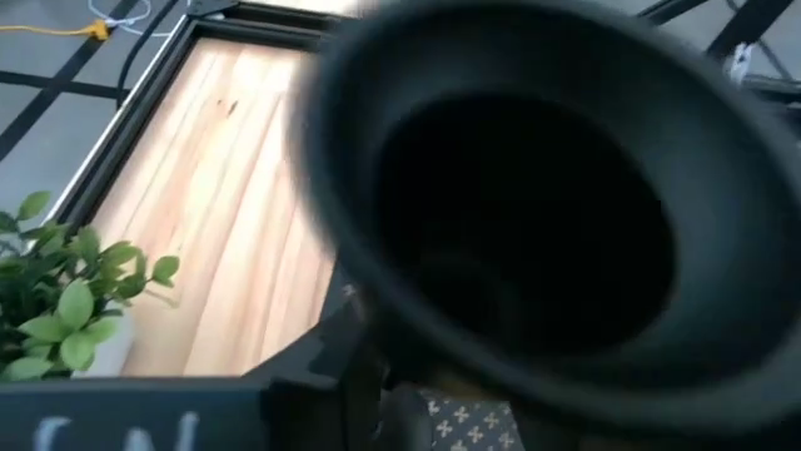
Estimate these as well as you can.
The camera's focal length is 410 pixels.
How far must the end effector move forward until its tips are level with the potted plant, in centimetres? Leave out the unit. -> 9
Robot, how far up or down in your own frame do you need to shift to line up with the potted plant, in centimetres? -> down by 8
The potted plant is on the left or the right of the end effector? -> left
